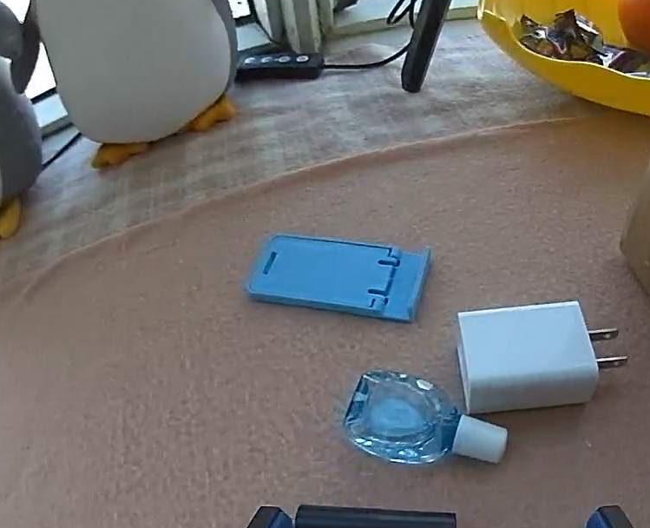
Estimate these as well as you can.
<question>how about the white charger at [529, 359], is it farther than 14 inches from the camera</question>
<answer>No.</answer>
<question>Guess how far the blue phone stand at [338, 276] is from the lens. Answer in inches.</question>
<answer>9 inches.</answer>
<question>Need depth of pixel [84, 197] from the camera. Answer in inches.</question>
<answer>13 inches.</answer>
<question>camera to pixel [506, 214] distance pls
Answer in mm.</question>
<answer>245 millimeters.</answer>
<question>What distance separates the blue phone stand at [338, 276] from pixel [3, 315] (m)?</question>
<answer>0.20 meters.</answer>
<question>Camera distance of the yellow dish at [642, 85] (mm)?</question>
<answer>234 millimeters.</answer>
